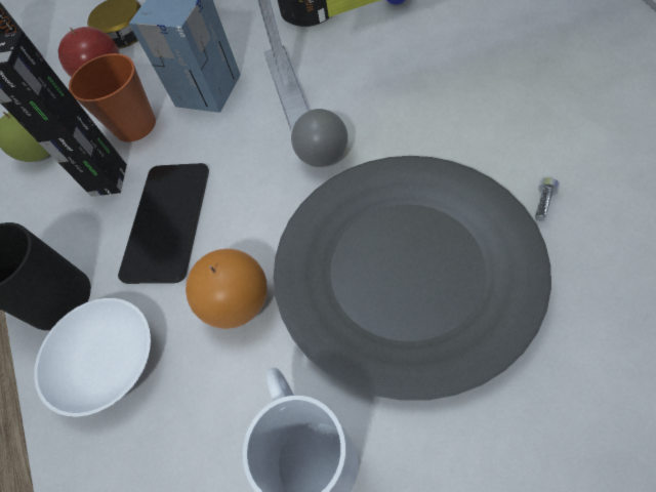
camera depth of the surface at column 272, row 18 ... 53 centimetres.
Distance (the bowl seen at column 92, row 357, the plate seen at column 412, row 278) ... 33 centimetres.
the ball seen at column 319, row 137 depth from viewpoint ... 51 centimetres.
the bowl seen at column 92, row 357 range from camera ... 47 centimetres.
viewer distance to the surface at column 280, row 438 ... 39 centimetres.
